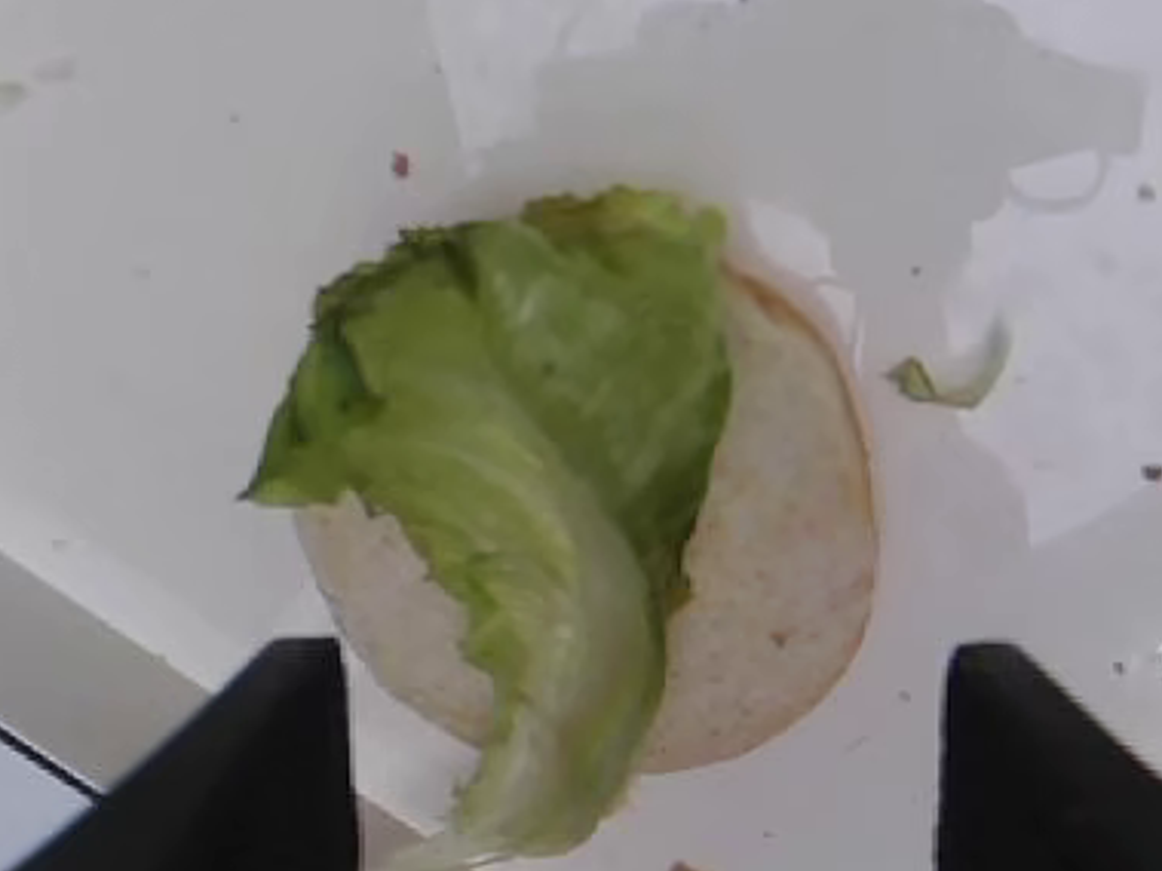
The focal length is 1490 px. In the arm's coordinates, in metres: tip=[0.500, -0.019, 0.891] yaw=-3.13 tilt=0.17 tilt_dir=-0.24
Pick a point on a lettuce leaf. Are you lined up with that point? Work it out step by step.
Lettuce leaf: pixel (513, 378)
Where the gripper would land: (757, 344)
Offset right in the image ≈ -0.028 m
Offset up in the image ≈ 0.003 m
Image right, in the arm's axes = (cos(yaw), sin(yaw)) = (cos(-3.13), sin(-3.13)) = (-1.000, -0.012)
Image up, in the arm's axes = (-sin(yaw), cos(yaw)) = (0.012, -1.000)
Move = offset right · image right + offset up · image up = -0.028 · (-1.000, -0.012) + 0.003 · (0.012, -1.000) = (0.028, -0.003) m
Goal = tip + move = (0.500, -0.019) + (0.028, -0.003) = (0.528, -0.022) m
Length of the move = √(0.028² + (-0.003)²) = 0.028 m
Lined up (within 0.02 m)? 0.028 ≥ 0.02, so no
